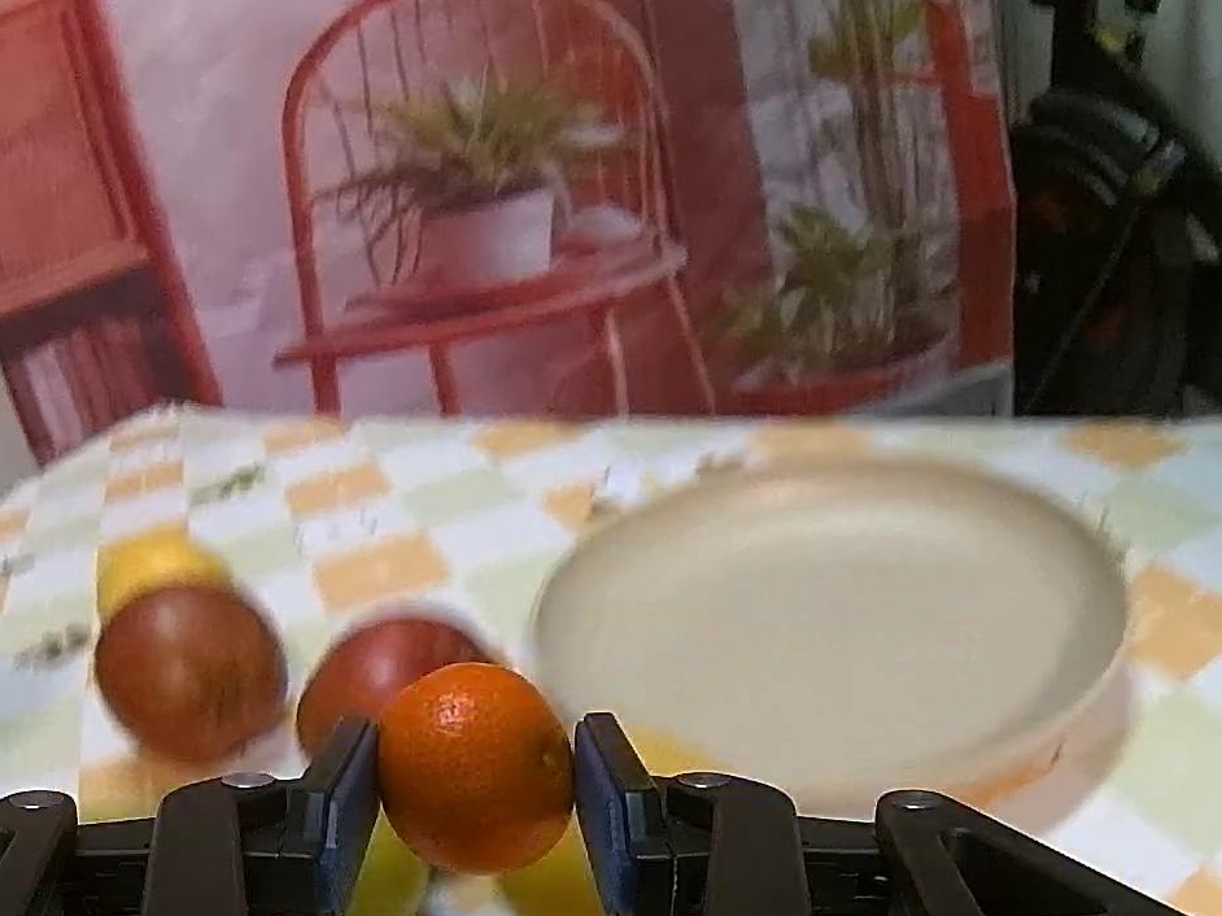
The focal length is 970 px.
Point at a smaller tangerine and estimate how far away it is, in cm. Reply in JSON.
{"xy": [474, 753], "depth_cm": 13.3}
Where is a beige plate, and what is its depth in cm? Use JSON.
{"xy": [842, 631], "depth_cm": 30.7}
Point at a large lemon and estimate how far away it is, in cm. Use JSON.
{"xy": [554, 899], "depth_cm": 19.4}
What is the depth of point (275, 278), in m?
0.948
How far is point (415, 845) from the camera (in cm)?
13.7
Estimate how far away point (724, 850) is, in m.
0.084
